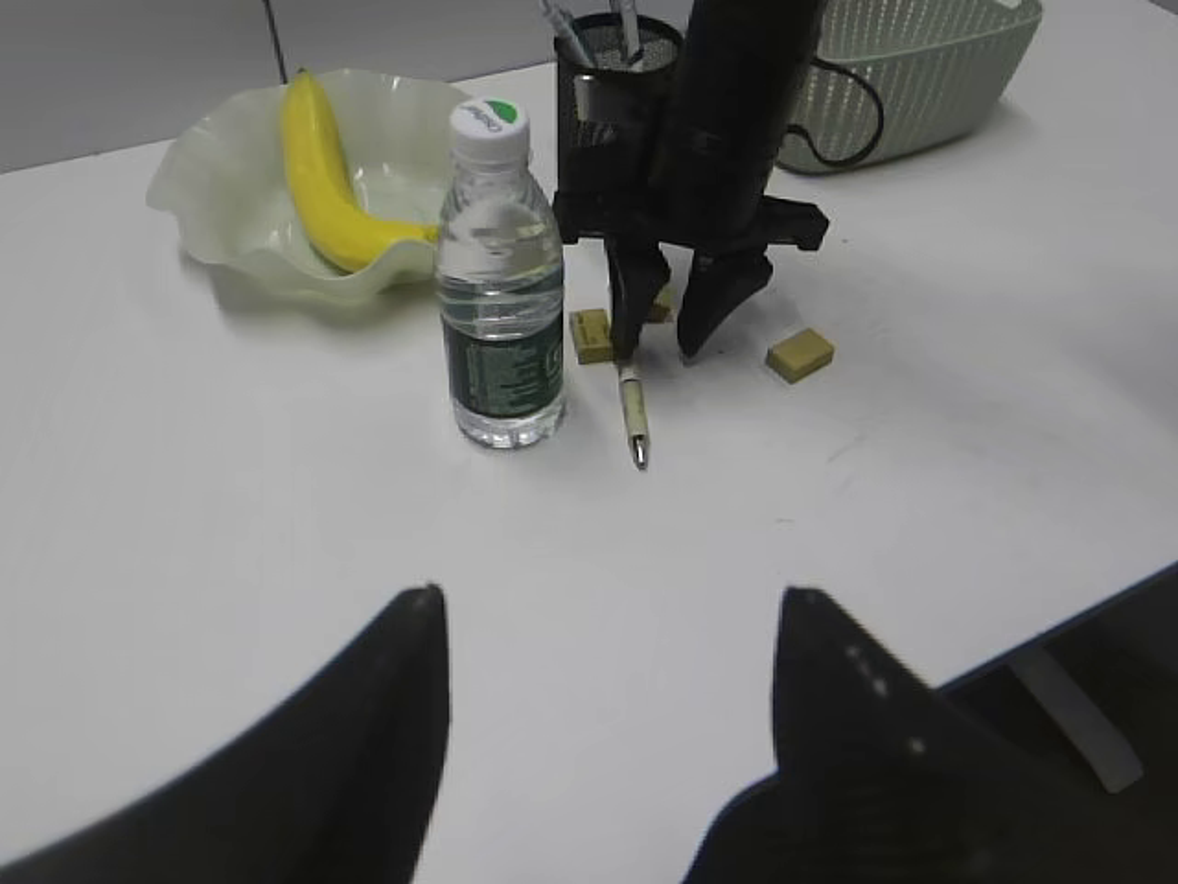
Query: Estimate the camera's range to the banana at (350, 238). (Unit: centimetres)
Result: Along the camera's viewing axis, the banana at (350, 238) is 52.2 cm out.
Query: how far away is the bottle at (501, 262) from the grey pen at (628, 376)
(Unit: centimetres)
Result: The bottle at (501, 262) lies at a distance from the grey pen at (628, 376) of about 13.8 cm.
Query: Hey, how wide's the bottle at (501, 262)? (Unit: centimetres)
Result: To fit around the bottle at (501, 262), the fingers should spread 5.5 cm.
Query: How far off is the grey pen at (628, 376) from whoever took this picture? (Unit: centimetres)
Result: The grey pen at (628, 376) is at a depth of 49.1 cm.
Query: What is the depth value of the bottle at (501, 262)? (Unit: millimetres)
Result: The distance from the camera to the bottle at (501, 262) is 373 mm.
